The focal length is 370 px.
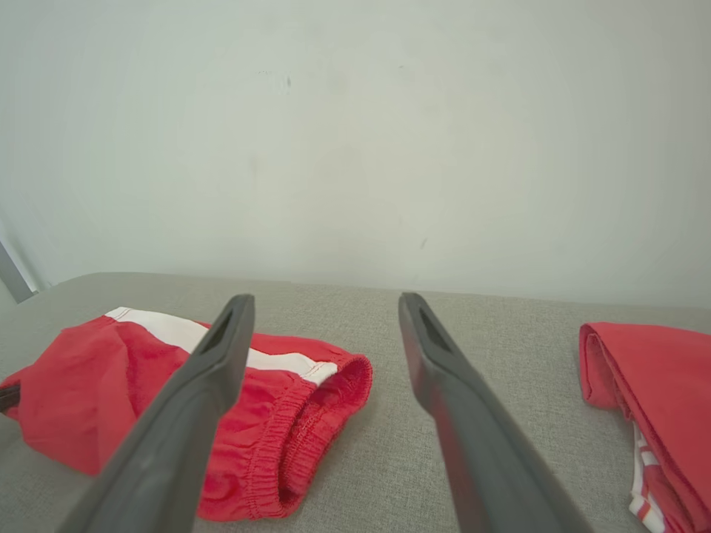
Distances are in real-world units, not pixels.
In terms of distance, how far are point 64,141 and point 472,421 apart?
871 millimetres

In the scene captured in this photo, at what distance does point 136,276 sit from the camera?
0.549 m

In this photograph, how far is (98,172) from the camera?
0.672 metres

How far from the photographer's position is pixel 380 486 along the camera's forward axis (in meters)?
0.219

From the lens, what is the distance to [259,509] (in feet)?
0.630

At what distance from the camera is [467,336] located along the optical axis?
0.335 meters

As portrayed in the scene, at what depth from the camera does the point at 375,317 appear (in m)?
0.379

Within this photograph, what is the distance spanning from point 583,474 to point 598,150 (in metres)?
0.363

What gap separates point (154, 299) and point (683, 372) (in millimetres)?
521

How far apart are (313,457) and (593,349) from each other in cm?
21.6

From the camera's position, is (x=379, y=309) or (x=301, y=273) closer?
(x=379, y=309)

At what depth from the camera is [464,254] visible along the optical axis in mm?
535

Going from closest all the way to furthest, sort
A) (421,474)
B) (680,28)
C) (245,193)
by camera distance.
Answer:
(421,474)
(680,28)
(245,193)

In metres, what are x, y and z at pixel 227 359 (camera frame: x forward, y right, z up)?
(0.084, -0.030, -0.022)

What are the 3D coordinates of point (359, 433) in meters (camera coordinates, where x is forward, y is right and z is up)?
(0.252, 0.003, -0.116)

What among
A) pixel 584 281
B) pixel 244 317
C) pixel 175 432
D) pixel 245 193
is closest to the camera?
pixel 175 432

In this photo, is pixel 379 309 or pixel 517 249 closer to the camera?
pixel 379 309

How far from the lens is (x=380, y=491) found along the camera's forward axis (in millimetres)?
217

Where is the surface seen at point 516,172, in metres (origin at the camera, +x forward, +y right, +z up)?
(0.463, 0.201, 0.117)

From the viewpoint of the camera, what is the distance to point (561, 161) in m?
0.442

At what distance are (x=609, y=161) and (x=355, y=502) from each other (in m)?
0.448

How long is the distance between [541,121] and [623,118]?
0.083m

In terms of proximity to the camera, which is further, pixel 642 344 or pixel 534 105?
pixel 534 105
